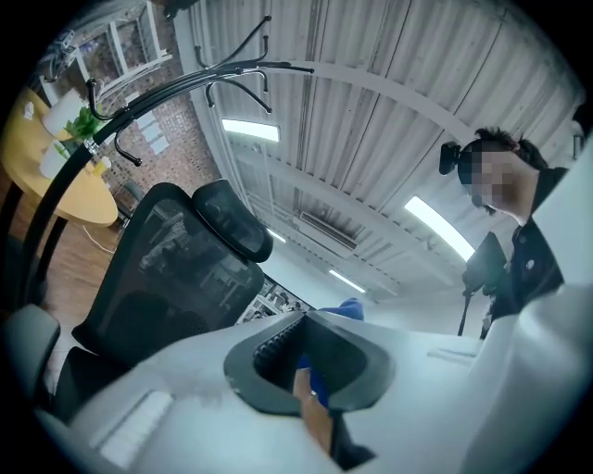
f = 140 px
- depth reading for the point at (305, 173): 237 cm
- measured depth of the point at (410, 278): 277 cm
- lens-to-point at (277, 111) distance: 163 cm
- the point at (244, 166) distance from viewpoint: 289 cm
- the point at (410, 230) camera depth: 199 cm
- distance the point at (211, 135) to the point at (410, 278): 534 cm
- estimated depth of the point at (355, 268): 339 cm
